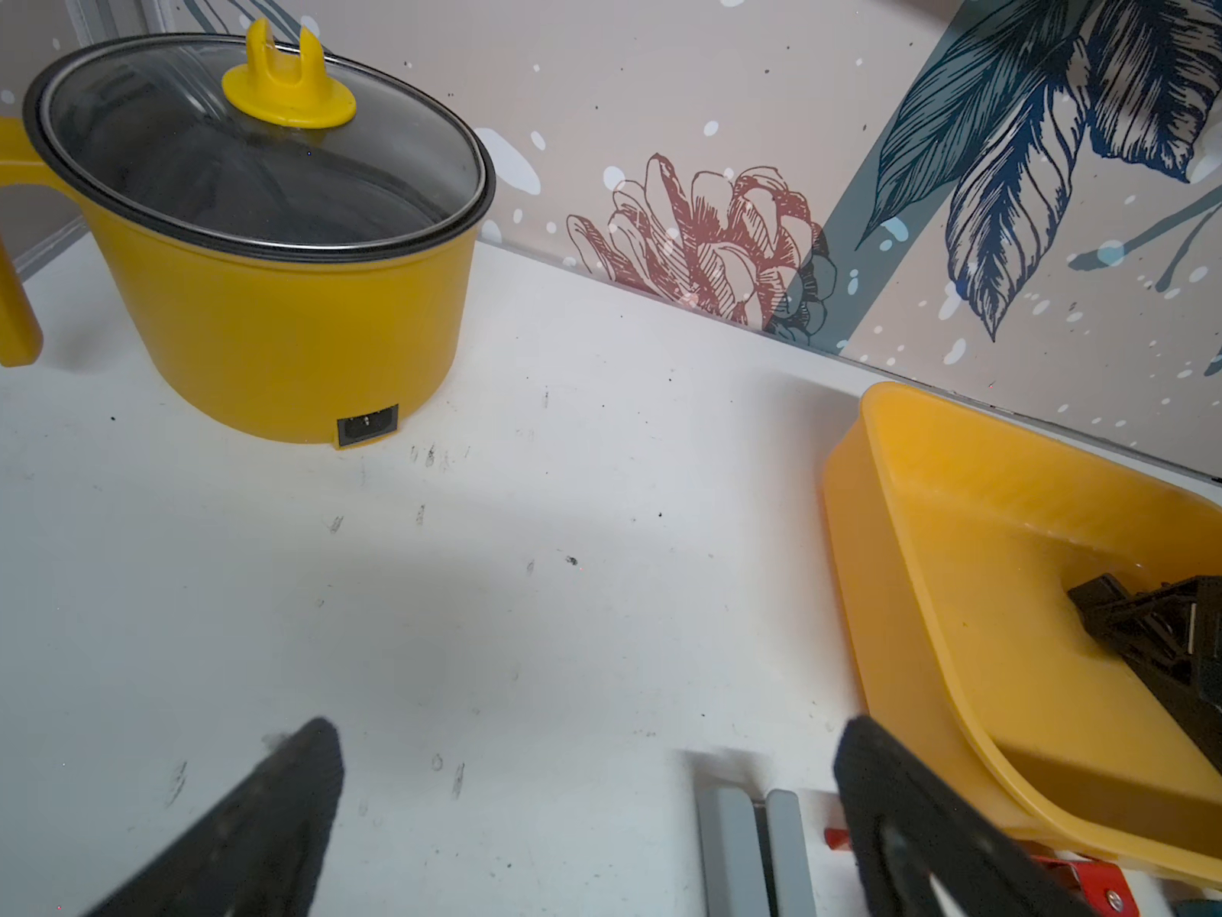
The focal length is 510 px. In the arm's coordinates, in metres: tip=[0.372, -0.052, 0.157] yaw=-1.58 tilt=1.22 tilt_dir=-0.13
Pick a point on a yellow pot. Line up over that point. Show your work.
Yellow pot: pixel (296, 288)
Spot straight below the gripper: (471, 843)
Error right in the image ≈ -0.103 m
Error up in the image ≈ 0.147 m
Image right, in the arm's axes = (cos(yaw), sin(yaw)) = (cos(-1.58), sin(-1.58)) = (-0.009, -1.000)
Image up, in the arm's axes = (-sin(yaw), cos(yaw)) = (1.000, -0.009)
Move = error right × image right + error up × image up = -0.103 × (-0.009, -1.000) + 0.147 × (1.000, -0.009) = (0.148, 0.102) m
New position = tip + move = (0.372, -0.052) + (0.148, 0.102) = (0.520, 0.050) m
Distance to move = √(0.148² + 0.102²) = 0.180 m
Lined up before moving (within 0.02 m)? 0.180 ≥ 0.02, so no
